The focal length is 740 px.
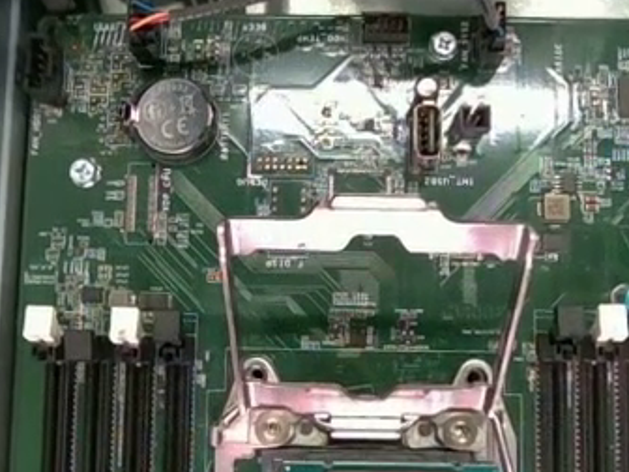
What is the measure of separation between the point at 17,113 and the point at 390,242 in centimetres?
10.3

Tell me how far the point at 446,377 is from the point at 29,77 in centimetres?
13.0

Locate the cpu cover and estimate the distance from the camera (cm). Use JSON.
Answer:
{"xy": [371, 216], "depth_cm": 13.8}

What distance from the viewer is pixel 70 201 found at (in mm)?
196

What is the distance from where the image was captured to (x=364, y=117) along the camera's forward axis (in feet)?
0.643

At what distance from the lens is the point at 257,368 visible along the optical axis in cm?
18.8

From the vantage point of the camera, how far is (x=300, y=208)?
193 millimetres

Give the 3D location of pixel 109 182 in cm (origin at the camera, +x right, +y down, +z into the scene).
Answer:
(-5.4, -1.4, 19.7)

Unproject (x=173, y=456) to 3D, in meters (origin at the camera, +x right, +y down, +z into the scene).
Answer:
(-0.035, 0.055, 0.183)

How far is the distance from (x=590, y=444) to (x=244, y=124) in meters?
0.120

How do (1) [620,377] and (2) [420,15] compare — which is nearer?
(1) [620,377]

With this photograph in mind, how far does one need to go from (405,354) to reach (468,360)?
16 millimetres

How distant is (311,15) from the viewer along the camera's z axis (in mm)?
200

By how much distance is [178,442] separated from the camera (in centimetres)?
18.4

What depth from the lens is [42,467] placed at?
184 mm

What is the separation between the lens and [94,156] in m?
0.198
